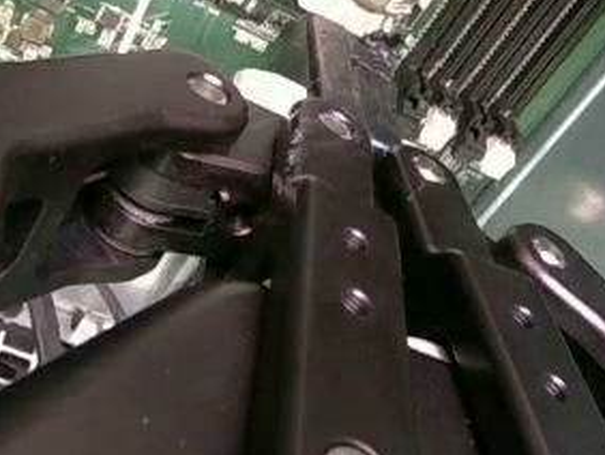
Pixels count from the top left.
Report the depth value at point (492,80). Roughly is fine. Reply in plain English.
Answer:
24 centimetres.
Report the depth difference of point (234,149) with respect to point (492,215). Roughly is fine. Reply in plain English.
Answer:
Approximately -14 centimetres.
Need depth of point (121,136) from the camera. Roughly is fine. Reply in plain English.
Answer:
10 centimetres or so.
